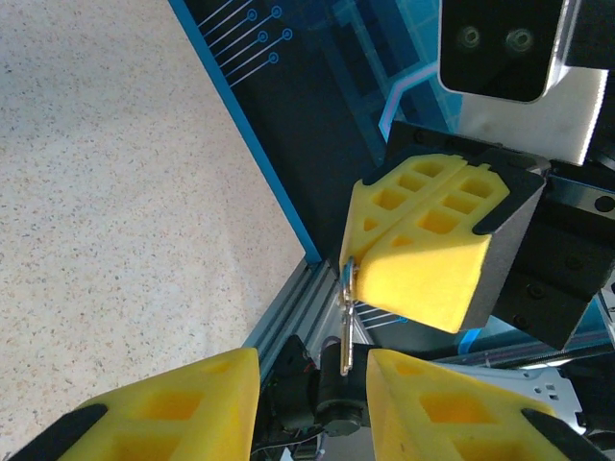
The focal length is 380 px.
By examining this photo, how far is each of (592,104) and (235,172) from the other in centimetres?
49.1

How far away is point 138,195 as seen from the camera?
0.401 meters

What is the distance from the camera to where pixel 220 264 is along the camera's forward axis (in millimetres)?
473

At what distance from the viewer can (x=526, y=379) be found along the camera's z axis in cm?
38.9

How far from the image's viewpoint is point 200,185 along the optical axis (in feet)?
1.615

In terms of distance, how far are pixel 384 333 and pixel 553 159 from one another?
657 millimetres

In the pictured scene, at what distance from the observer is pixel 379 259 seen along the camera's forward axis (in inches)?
4.14

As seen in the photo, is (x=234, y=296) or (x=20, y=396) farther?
(x=234, y=296)

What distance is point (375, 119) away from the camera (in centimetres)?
60.9

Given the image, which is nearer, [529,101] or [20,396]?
[529,101]

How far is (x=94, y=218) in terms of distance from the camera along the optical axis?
13.70 inches

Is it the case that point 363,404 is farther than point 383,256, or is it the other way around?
point 363,404

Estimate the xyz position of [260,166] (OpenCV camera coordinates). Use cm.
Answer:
(-8.2, -11.1, 65.9)

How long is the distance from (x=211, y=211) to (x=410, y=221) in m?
0.411

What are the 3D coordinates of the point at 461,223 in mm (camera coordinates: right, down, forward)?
(46, -2, 112)

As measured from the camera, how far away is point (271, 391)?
445 millimetres

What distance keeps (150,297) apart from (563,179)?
13.90 inches
